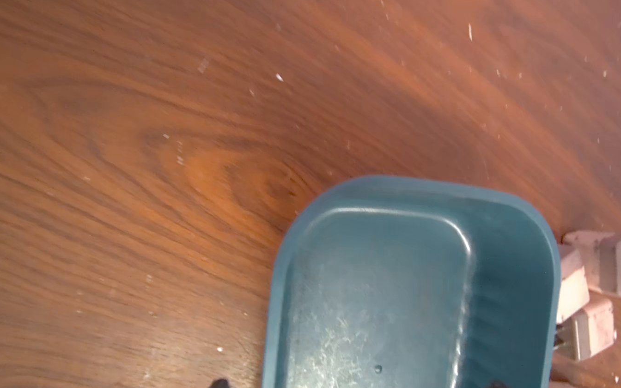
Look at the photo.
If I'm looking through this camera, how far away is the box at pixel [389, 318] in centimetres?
21.3

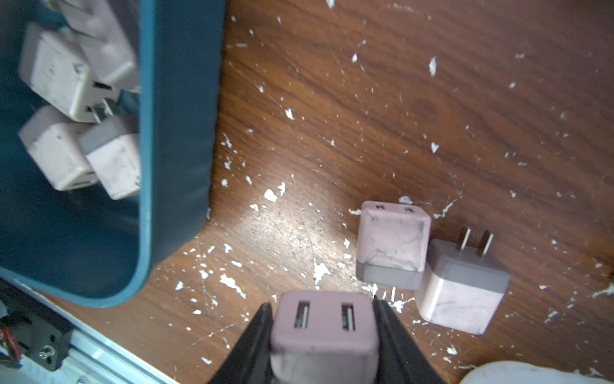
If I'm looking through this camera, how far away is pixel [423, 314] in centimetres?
13.9

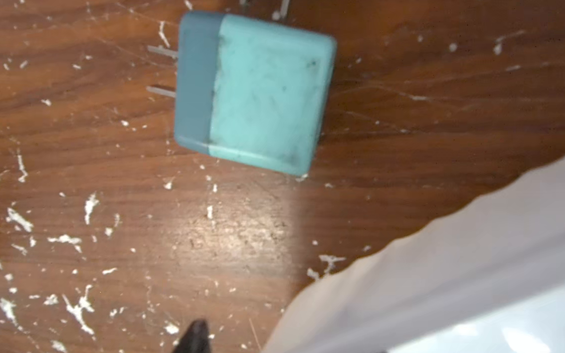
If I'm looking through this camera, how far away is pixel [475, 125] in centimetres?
11.6

